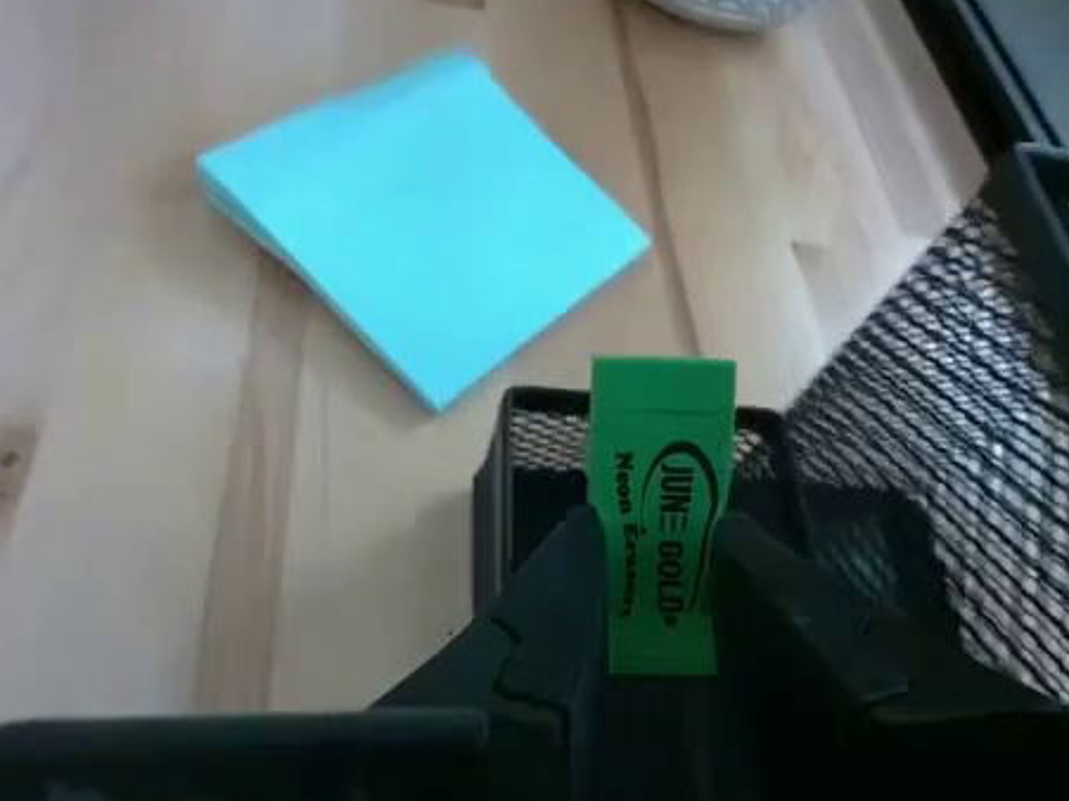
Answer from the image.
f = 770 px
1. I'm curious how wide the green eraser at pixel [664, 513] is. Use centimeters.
Roughly 1.7 cm.
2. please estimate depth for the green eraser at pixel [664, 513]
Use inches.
Roughly 4.0 in.
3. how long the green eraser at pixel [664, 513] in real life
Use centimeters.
Roughly 4.5 cm.
